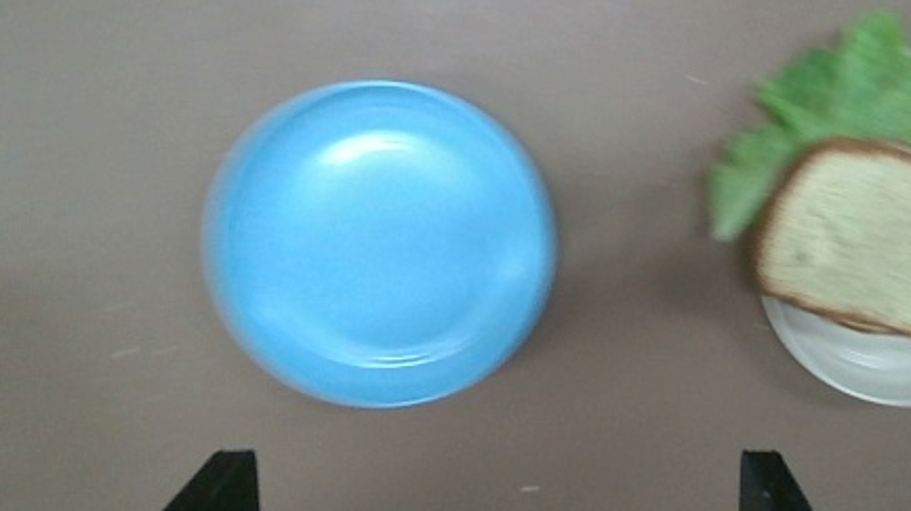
Prompt: Tell me the sideways offset of the blue plate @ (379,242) relative to the end effector.
(A) right by 0.097 metres (B) left by 0.097 metres
Response: (B)

Prompt: how far left or right do the fingers have to go to be in line with the top slice
(A) left by 0.208 metres (B) right by 0.208 metres
Response: (B)

Prompt: How far left or right should I steer the arm to line up with the lettuce?
(A) left by 0.176 metres (B) right by 0.176 metres
Response: (B)

Prompt: Along the viewing direction, how far away is the top slice?
(A) 0.478 metres (B) 0.227 metres
Response: (A)

Prompt: would 0.7 metres of forward travel leave the gripper short of the lettuce
(A) No (B) Yes
Response: (A)

Prompt: Would you say the end effector should go up or down, in its camera view, to point directly at the lettuce?
(A) down (B) up
Response: (B)

